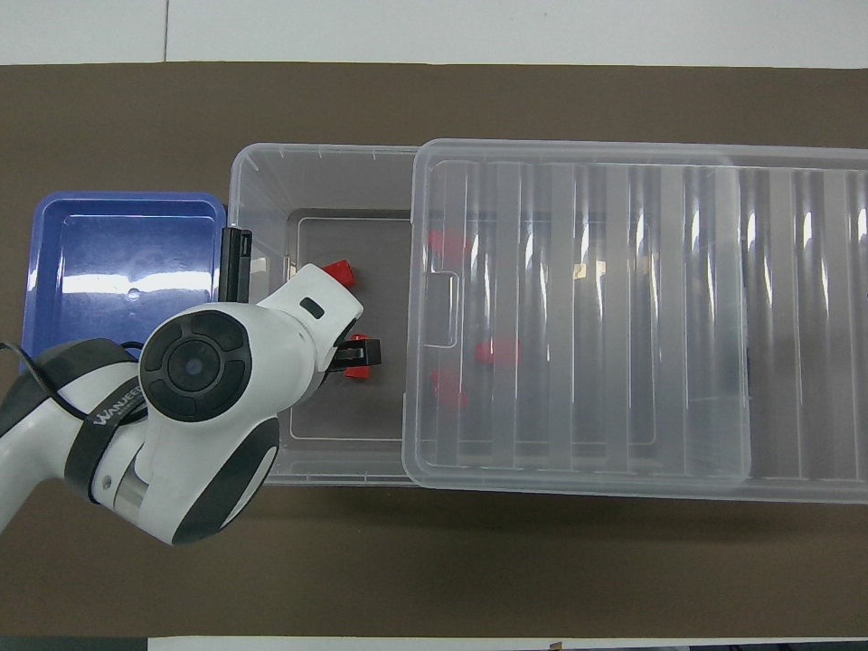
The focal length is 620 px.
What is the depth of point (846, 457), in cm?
65.8
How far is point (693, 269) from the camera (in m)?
0.703
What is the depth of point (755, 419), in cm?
68.3
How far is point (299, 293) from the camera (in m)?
0.525
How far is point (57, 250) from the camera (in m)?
0.861
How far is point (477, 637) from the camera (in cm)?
81.2
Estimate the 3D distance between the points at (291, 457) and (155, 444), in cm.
45.7
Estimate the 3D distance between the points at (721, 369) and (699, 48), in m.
0.513
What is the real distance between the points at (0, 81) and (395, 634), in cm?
96.0
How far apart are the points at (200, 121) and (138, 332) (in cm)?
31.3
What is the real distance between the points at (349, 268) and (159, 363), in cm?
49.0
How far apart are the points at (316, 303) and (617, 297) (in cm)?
34.5
